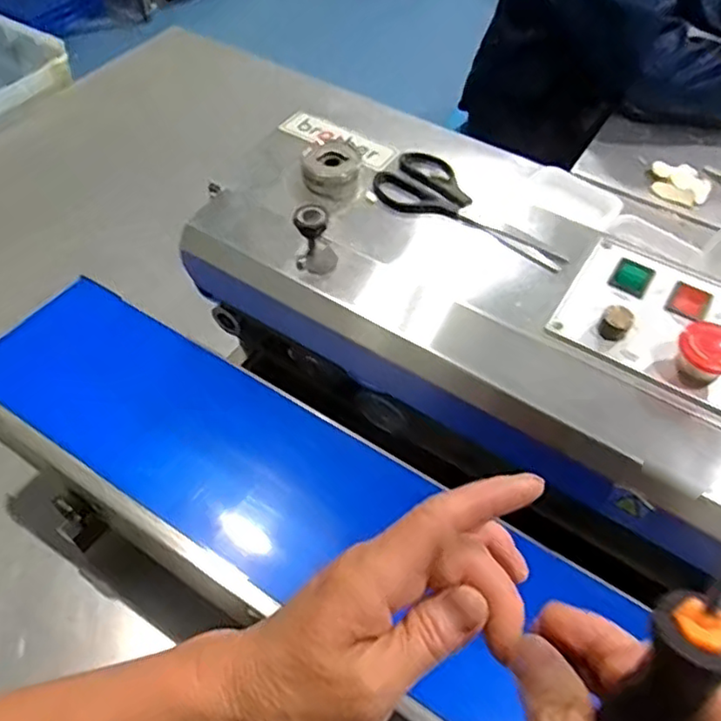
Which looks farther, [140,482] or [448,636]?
[140,482]

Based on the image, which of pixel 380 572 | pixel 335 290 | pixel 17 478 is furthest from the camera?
pixel 17 478

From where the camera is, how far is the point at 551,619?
24.9cm

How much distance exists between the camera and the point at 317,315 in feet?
1.571

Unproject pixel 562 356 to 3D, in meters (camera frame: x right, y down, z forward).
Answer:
(0.137, -0.003, 0.435)

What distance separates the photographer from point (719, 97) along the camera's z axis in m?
0.955

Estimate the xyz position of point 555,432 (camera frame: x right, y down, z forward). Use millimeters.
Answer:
(130, 48, 427)

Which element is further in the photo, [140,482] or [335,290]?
[140,482]

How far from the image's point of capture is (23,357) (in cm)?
55.1

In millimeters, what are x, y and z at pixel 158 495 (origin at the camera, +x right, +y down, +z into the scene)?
(-179, 120, 567)

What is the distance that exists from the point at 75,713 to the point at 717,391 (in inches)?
15.48

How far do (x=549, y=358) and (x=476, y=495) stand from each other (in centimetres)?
21.8

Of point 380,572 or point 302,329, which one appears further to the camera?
point 302,329

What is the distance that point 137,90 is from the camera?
1.073 meters

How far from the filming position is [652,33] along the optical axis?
0.922 meters

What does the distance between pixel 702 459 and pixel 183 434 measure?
1.350 ft

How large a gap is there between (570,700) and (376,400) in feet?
1.016

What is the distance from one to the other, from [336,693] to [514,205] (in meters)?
0.729

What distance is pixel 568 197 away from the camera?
87.4 cm

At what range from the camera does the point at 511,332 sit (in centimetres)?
44.8

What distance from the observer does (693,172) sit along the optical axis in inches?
36.52

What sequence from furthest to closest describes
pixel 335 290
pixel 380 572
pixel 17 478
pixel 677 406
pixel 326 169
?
1. pixel 17 478
2. pixel 326 169
3. pixel 335 290
4. pixel 677 406
5. pixel 380 572

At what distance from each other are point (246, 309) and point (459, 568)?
315mm
